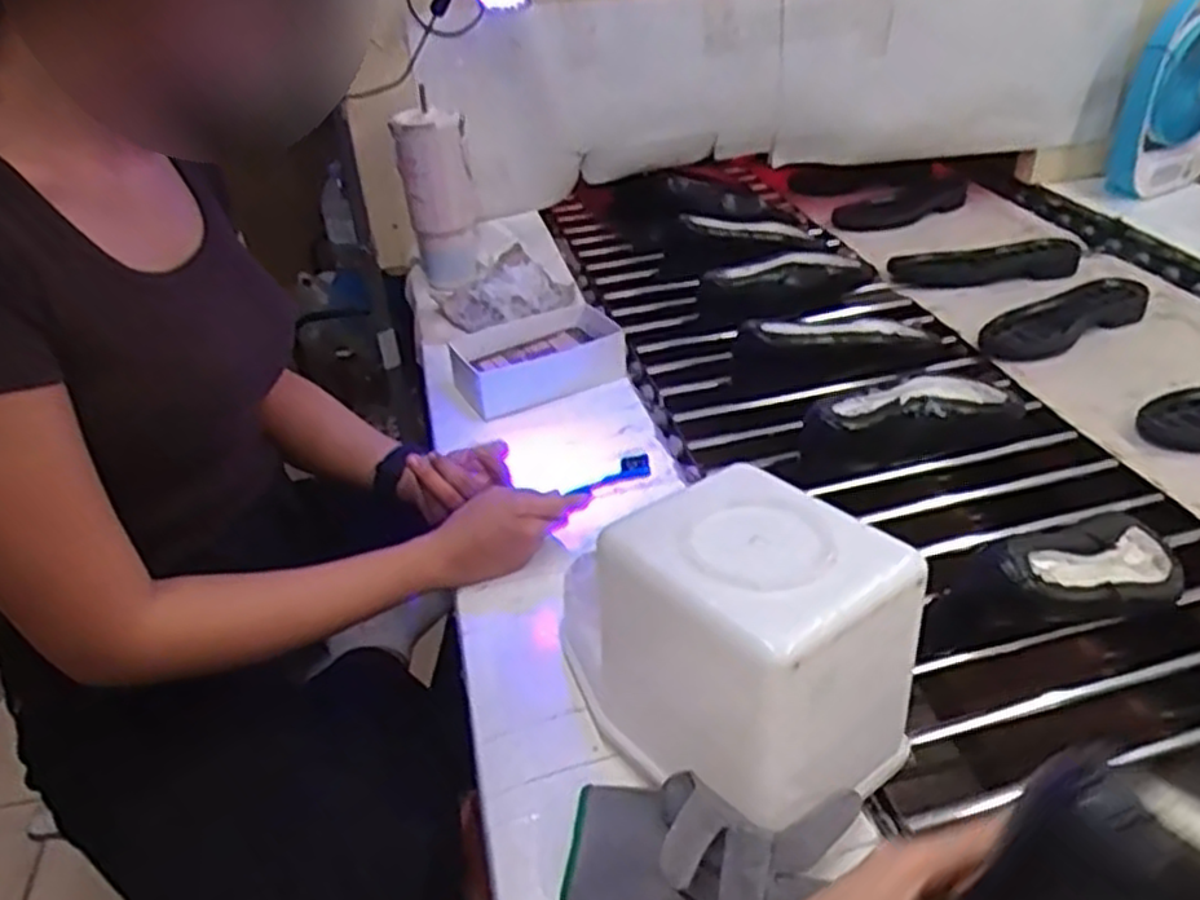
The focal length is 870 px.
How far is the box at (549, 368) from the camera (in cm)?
100.1
